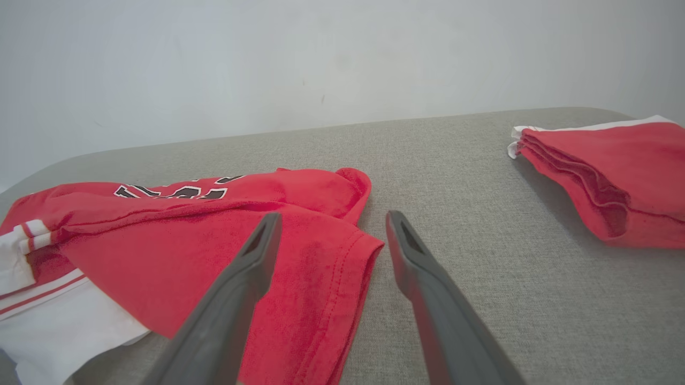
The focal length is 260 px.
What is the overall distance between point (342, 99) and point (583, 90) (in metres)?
0.460

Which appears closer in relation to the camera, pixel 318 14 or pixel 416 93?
pixel 318 14

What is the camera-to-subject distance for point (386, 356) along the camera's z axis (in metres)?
0.141

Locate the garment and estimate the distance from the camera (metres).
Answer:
[213,235], 0.193 metres

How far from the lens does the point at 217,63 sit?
1.672ft

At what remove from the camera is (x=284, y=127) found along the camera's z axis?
0.582 metres

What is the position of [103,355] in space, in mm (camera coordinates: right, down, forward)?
(-151, 91, 159)

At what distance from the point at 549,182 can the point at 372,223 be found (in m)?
0.162

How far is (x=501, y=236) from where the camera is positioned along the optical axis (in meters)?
0.189

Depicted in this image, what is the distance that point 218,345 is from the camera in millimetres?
60

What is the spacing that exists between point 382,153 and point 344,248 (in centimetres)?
17.0

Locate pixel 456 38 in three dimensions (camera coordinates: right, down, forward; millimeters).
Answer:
(200, -304, 449)

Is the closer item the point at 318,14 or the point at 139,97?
the point at 318,14

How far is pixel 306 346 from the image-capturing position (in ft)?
0.474

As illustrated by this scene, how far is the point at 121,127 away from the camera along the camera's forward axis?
61.2 centimetres

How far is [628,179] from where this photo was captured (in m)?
0.155

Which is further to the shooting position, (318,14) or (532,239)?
(318,14)

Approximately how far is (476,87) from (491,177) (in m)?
0.349
